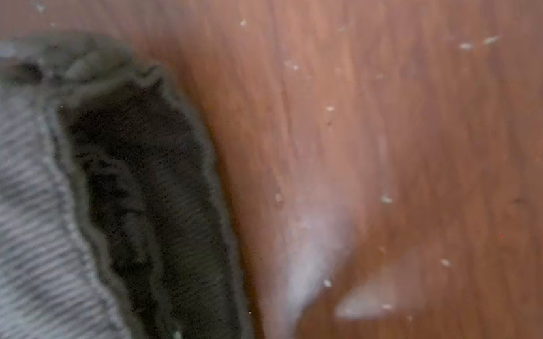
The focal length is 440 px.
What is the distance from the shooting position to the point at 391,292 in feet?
0.29

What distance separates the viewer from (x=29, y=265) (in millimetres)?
89

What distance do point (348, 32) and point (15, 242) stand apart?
0.07 m

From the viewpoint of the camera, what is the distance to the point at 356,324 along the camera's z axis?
0.306 feet

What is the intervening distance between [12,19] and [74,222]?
57 millimetres

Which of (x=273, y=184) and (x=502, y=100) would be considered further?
(x=273, y=184)

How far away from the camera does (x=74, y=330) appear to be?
0.09 metres

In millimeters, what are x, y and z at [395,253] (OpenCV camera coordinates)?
(25, 16, 86)

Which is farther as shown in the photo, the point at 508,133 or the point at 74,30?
the point at 74,30

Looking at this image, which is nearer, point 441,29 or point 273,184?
point 441,29

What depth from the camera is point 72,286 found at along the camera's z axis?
88mm

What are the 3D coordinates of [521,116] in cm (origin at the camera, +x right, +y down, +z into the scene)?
(4.3, -0.9, 7.1)

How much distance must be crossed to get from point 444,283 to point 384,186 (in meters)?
0.02

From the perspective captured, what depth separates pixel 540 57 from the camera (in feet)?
0.22

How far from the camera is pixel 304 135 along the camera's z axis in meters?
0.09

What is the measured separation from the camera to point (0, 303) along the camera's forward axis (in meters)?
0.09

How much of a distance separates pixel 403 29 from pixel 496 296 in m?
0.05

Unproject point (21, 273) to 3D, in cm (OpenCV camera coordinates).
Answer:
(-4.5, 1.8, 8.9)

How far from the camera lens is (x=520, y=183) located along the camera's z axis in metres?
0.07

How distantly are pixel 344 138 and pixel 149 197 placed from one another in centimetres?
4.5

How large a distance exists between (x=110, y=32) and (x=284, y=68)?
0.04 meters
